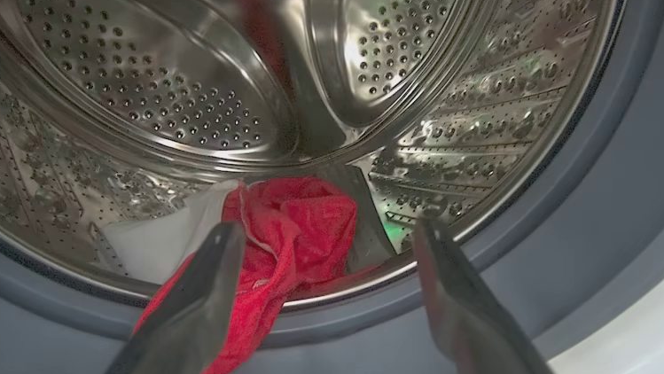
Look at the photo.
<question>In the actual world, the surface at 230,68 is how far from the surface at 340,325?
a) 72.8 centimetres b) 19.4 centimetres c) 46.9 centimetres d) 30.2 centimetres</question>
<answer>d</answer>
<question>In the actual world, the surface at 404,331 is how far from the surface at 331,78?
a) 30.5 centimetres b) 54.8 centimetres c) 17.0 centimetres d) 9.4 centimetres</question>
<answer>a</answer>
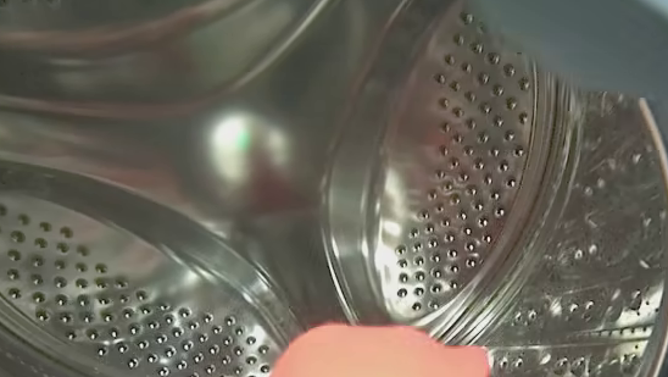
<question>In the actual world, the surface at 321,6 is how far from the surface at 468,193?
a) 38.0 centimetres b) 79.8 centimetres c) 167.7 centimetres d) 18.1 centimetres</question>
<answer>d</answer>
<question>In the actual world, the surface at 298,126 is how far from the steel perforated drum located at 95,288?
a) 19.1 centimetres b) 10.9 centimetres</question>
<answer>a</answer>
